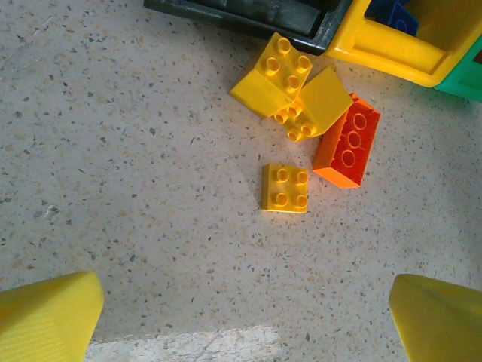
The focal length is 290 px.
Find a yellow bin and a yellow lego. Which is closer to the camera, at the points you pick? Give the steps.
Yellow bin: at (422, 59), depth ≈ 22.4 cm
Yellow lego: at (285, 182), depth ≈ 20.0 cm
Compare the depths: 20.0 < 22.4
Answer: yellow lego
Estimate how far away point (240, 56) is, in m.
0.207
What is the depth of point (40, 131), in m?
0.152
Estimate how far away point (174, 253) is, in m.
0.175
